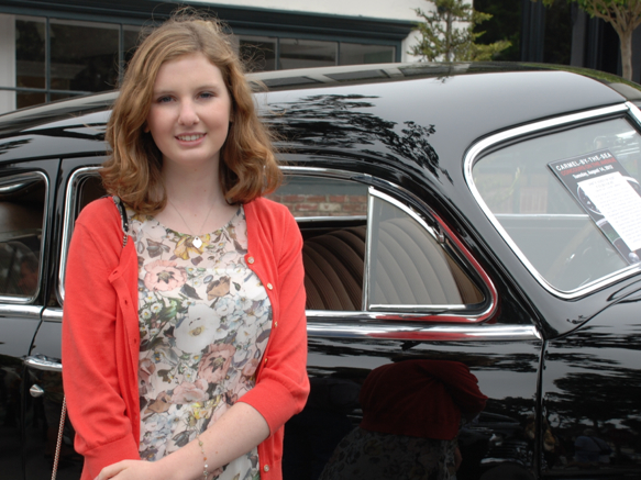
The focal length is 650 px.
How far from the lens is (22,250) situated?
7.41 ft

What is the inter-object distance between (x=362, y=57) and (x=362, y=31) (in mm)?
351

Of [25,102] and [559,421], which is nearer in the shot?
[559,421]

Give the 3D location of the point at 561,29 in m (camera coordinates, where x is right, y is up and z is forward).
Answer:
(4.02, 3.53, 10.86)

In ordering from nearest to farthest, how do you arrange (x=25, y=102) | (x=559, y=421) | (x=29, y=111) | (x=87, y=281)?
(x=87, y=281)
(x=559, y=421)
(x=29, y=111)
(x=25, y=102)

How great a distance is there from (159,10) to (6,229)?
5.87 m

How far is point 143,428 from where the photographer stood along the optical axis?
1.37m

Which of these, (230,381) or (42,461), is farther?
(42,461)

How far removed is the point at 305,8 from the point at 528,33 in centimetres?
423

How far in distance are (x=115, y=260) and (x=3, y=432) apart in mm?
862

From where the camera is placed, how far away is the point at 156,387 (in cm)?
139

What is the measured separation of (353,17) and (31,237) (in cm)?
661

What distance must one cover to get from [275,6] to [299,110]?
6409 millimetres

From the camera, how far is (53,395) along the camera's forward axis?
1.81m

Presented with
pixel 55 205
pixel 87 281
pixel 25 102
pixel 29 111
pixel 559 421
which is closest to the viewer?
pixel 87 281

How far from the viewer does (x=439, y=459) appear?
161cm

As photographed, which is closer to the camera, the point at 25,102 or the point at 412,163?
the point at 412,163

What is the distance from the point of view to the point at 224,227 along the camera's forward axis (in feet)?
4.92

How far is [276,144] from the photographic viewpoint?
1860 millimetres

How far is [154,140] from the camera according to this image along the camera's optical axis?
1.49 m

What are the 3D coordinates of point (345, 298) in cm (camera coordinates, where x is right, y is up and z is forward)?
(9, -20, 222)

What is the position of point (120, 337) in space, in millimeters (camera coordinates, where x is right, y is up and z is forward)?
(-403, -197, 1320)

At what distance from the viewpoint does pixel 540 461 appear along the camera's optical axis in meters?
1.57
